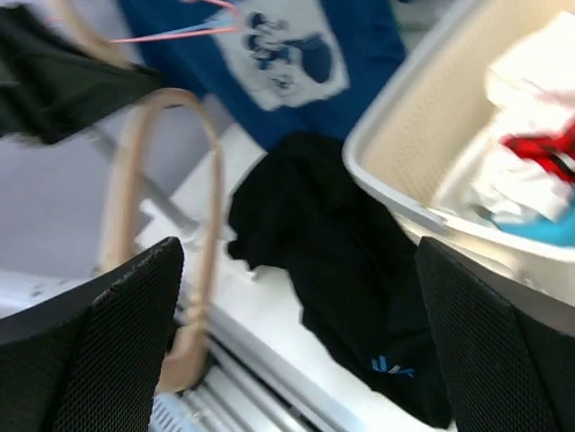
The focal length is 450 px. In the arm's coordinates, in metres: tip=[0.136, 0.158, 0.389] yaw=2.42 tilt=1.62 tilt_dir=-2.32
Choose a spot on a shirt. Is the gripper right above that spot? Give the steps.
Shirt: at (345, 253)
Going straight down, the gripper lands: below the picture
Offset right in the picture ≈ -0.112 m
Offset up in the picture ≈ 0.233 m
Picture right, in the arm's axes = (cos(yaw), sin(yaw)) = (cos(2.42), sin(2.42)) = (-0.751, 0.661)
Picture up, in the arm's axes = (-sin(yaw), cos(yaw)) = (-0.661, -0.751)
Move = offset right × picture right + offset up × picture up = -0.112 × (-0.751, 0.661) + 0.233 × (-0.661, -0.751) = (-0.070, -0.249) m
New position = tip + move = (0.136, 0.158) + (-0.070, -0.249) = (0.066, -0.091) m
Length of the move = √((-0.070)² + (-0.249)²) = 0.259 m
Lined up (within 0.02 m)? 0.259 ≥ 0.02, so no
